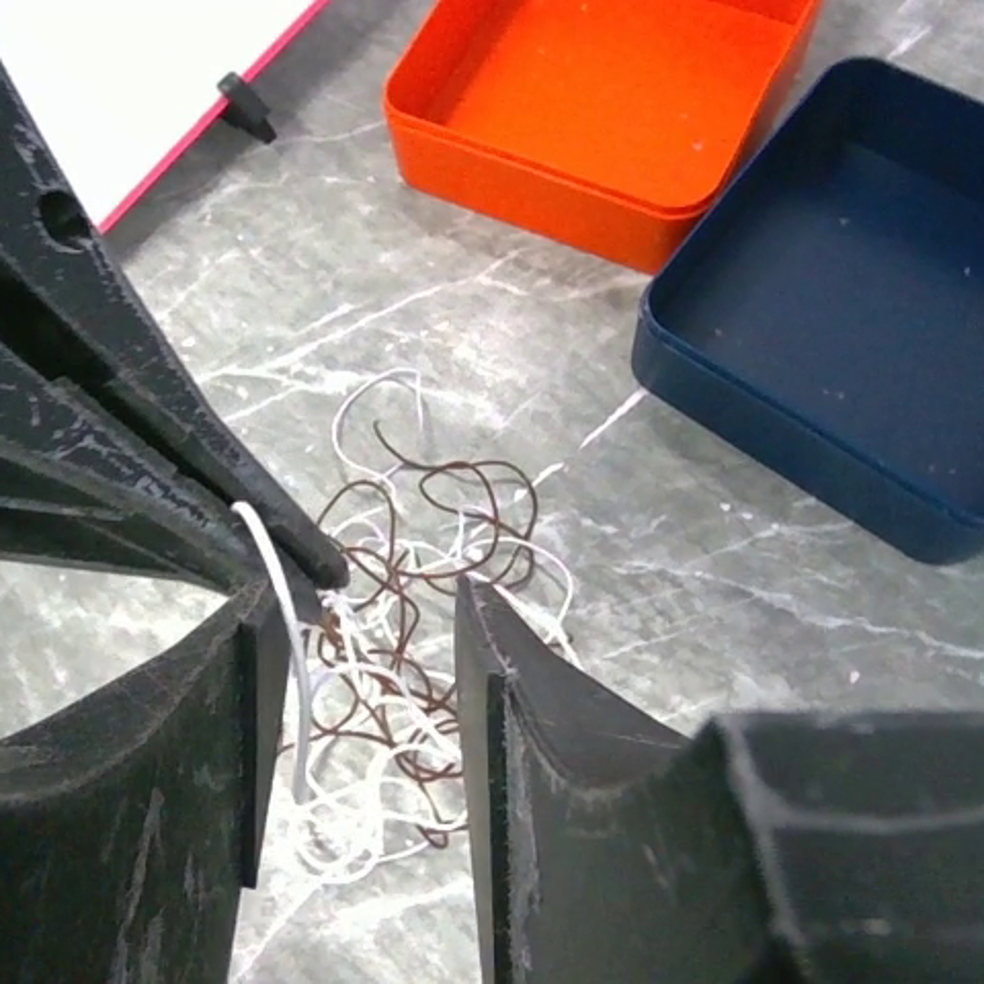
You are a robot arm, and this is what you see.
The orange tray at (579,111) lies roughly 44.3 cm from the fingertips.
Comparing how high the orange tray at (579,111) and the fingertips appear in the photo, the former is higher.
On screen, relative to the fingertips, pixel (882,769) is lower.
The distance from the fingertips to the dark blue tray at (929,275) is 41.8 cm.
